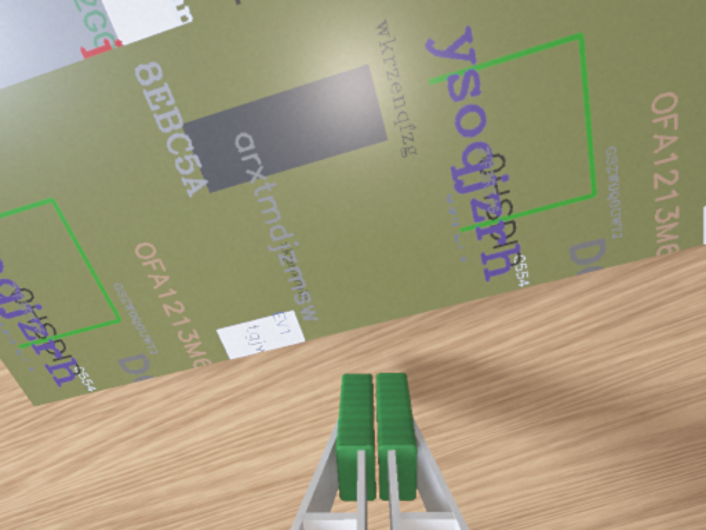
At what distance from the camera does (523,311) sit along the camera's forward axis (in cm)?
14.1

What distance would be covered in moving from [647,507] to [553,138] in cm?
16.3

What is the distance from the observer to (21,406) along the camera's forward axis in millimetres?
160

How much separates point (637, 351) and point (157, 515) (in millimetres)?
195

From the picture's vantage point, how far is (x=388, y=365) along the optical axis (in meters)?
0.15

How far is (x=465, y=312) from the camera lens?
0.463 feet

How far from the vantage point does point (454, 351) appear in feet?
0.48

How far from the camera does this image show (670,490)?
169 mm

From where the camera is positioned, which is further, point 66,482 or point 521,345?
point 66,482

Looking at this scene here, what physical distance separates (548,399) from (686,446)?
0.189 ft

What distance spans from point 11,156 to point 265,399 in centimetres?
10.4

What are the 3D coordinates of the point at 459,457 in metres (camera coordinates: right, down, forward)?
(0.041, 0.073, 0.165)

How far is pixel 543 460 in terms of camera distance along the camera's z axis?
16.4cm

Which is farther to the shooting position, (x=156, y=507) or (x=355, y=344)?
(x=156, y=507)

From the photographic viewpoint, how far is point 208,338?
0.387ft

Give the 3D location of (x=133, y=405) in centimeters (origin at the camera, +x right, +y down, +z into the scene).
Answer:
(-8.0, 5.1, 15.9)

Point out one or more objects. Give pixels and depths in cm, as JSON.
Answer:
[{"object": "book", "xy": [323, 167], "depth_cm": 10.0}]
